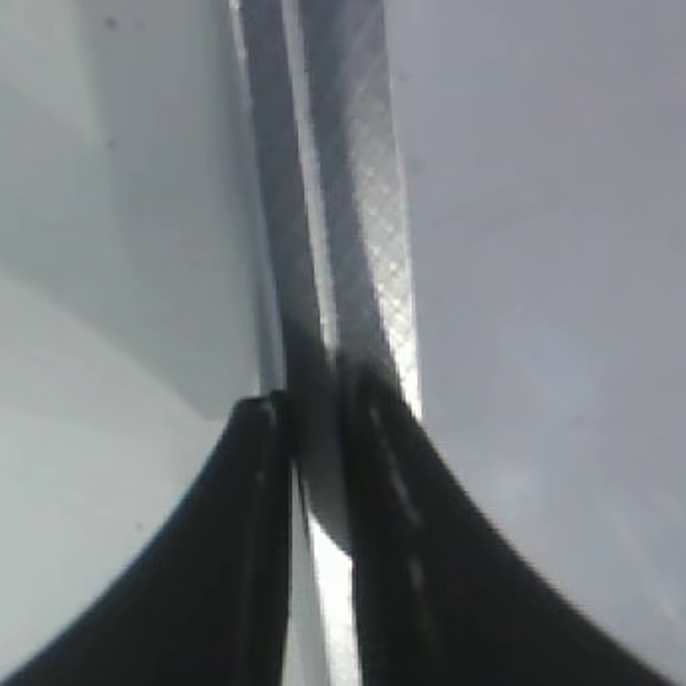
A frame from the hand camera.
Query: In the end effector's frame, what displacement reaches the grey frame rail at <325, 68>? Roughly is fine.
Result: It's 0 centimeters right, 5 centimeters up and 1 centimeter forward.
